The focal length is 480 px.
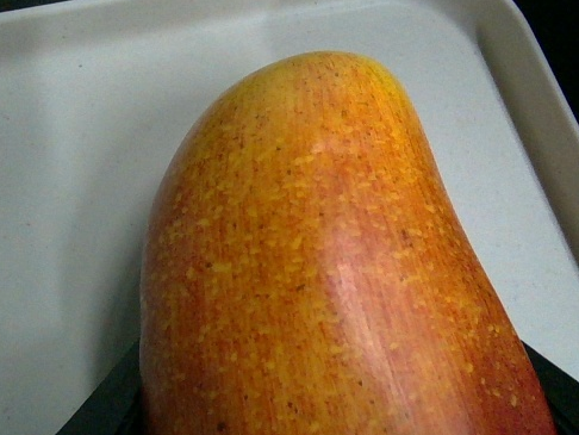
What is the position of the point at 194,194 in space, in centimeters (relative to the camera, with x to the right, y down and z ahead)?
(-1.4, -0.3, 6.9)

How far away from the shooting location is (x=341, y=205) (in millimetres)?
65

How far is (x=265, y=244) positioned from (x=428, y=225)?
24 mm

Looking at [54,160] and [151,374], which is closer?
[151,374]

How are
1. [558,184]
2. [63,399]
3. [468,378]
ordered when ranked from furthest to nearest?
[558,184] → [63,399] → [468,378]

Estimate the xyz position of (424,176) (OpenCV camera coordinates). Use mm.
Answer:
(21, -6, 74)

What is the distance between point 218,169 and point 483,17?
0.351 feet

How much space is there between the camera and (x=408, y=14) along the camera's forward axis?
14.1 centimetres

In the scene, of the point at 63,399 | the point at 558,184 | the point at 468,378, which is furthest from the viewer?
the point at 558,184

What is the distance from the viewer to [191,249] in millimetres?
66

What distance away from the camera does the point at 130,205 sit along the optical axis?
0.389 feet

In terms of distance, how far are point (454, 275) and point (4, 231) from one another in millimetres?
103

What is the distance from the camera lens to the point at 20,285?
0.110 meters

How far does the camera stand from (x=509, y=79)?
136 millimetres

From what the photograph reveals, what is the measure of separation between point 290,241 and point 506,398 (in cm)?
3.5

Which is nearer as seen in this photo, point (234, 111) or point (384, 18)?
point (234, 111)

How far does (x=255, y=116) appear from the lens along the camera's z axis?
0.072 m

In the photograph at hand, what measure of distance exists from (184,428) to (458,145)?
0.102 m

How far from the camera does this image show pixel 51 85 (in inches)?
4.91

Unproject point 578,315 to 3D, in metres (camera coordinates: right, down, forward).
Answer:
(0.072, 0.024, 0.120)

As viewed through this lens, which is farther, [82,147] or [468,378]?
[82,147]

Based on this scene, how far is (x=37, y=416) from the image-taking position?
10.3cm
